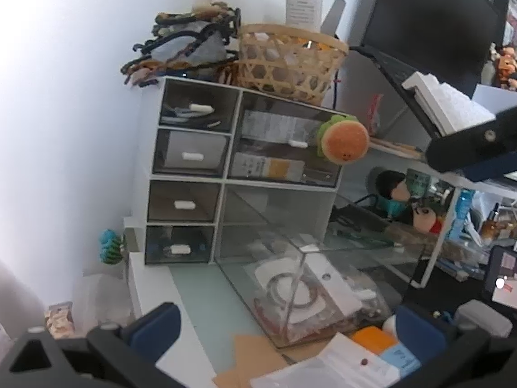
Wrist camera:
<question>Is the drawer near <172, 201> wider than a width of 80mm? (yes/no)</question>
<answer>No.</answer>
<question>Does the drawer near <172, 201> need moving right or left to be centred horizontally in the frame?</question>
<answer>Right.</answer>
